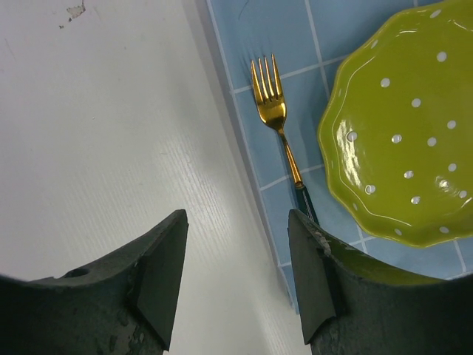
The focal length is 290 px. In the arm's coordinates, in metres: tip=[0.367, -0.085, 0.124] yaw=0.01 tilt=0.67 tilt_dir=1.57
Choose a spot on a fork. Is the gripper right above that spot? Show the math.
Fork: pixel (270, 100)
Going straight down, the gripper lands at: (236, 173)
Offset right in the image: about 0.029 m
Offset up in the image: about 0.062 m
Image right, in the arm's axes = (cos(yaw), sin(yaw)) = (cos(0.01), sin(0.01)) = (1.000, 0.010)
Image up, in the arm's axes = (-sin(yaw), cos(yaw)) = (-0.010, 1.000)
Move = offset right * image right + offset up * image up = 0.029 * (1.000, 0.010) + 0.062 * (-0.010, 1.000) = (0.028, 0.062) m
Goal = tip + move = (0.367, -0.085) + (0.028, 0.062) = (0.395, -0.023) m
Distance to move = sqrt(0.028^2 + 0.062^2) = 0.068 m
Lined up (within 0.02 m)? 0.068 >= 0.02, so no
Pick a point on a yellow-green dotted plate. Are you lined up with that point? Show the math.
Yellow-green dotted plate: pixel (396, 126)
Going straight down, the gripper lands at: (236, 173)
Offset right in the image: about 0.133 m
Offset up in the image: about 0.041 m
Image right, in the arm's axes = (cos(yaw), sin(yaw)) = (cos(0.01), sin(0.01)) = (1.000, 0.010)
Image up, in the arm's axes = (-sin(yaw), cos(yaw)) = (-0.010, 1.000)
Move = offset right * image right + offset up * image up = 0.133 * (1.000, 0.010) + 0.041 * (-0.010, 1.000) = (0.133, 0.042) m
Goal = tip + move = (0.367, -0.085) + (0.133, 0.042) = (0.500, -0.043) m
Distance to move = sqrt(0.133^2 + 0.042^2) = 0.139 m
Lined up (within 0.02 m)? 0.139 >= 0.02, so no
